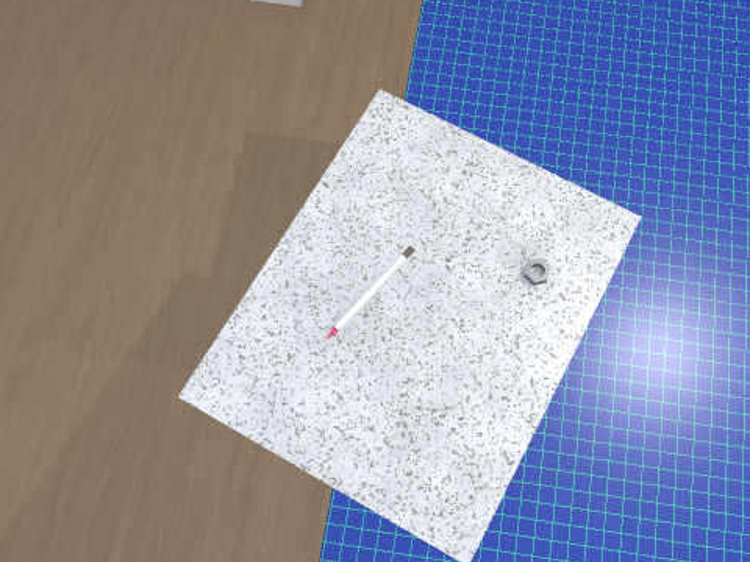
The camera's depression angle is 72 deg.
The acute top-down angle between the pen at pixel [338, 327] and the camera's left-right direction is 47 deg.
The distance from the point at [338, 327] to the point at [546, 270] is 23.7 cm.
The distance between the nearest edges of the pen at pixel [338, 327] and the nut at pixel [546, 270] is 12.6 cm.
